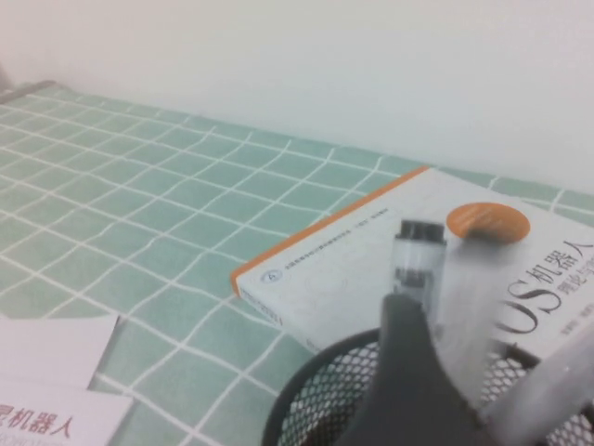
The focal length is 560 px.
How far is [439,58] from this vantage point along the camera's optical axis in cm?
44.6

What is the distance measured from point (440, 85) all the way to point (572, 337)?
0.818 ft

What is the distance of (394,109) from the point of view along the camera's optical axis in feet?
1.635

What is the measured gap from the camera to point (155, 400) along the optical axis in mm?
305

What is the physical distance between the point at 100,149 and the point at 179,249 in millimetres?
255

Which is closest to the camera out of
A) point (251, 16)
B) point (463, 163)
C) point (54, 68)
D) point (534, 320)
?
point (534, 320)

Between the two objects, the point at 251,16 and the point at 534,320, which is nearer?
the point at 534,320

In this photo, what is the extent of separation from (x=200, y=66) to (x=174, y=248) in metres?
0.277

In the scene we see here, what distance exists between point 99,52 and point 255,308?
0.510m

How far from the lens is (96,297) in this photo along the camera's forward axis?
0.390m

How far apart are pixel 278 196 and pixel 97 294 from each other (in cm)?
17.3

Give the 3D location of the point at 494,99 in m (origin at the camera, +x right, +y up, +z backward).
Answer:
(0.156, 0.099, -0.432)

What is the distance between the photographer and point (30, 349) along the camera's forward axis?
0.351 m

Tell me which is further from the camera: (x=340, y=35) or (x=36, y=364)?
(x=340, y=35)

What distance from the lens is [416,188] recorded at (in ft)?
1.470

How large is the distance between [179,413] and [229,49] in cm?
40.5

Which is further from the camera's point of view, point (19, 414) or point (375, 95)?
point (375, 95)

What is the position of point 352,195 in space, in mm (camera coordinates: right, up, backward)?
(53, 29, -476)

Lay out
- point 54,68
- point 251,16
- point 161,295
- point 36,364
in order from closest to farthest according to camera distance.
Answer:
1. point 36,364
2. point 161,295
3. point 251,16
4. point 54,68

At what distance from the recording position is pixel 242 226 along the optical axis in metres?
0.451

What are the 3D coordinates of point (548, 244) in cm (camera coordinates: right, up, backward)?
(15.8, -1.0, -34.6)

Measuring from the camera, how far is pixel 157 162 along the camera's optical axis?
57.7cm

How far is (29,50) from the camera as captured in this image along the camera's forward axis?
0.826 meters
